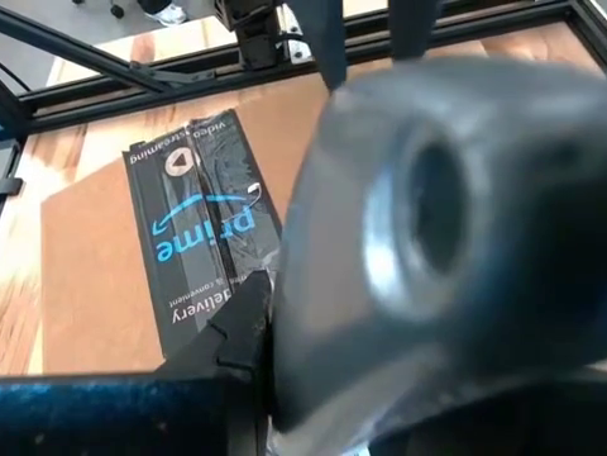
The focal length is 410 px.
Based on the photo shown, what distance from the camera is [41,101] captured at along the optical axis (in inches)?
22.34

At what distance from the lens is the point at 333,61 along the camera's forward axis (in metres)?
0.216

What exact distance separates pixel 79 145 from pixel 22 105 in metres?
0.106

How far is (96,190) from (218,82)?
20.8 centimetres

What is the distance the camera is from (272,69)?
52.0 centimetres

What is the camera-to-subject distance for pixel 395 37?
0.766 feet

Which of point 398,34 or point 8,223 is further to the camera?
point 8,223

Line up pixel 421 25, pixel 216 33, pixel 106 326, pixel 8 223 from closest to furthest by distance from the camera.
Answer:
pixel 421 25 → pixel 106 326 → pixel 8 223 → pixel 216 33

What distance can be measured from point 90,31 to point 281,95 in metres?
2.142

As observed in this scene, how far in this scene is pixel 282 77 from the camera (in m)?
0.528

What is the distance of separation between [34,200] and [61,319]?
18.7 cm

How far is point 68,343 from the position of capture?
1.246 ft

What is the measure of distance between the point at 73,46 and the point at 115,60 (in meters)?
0.048

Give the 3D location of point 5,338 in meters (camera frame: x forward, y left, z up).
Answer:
(0.396, 0.309, -0.115)

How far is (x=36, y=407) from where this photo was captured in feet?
0.105

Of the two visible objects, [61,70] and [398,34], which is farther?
[61,70]

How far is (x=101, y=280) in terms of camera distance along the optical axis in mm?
408

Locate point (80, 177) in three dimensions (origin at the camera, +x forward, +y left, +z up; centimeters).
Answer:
(49.7, 28.6, 6.4)

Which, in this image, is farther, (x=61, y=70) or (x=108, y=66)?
(x=61, y=70)

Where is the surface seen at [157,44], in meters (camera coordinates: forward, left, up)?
(0.620, 0.231, 0.288)

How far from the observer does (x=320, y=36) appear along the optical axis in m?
0.204

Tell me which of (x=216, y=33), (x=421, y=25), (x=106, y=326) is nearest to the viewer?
(x=421, y=25)

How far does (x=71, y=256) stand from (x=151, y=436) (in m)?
0.463
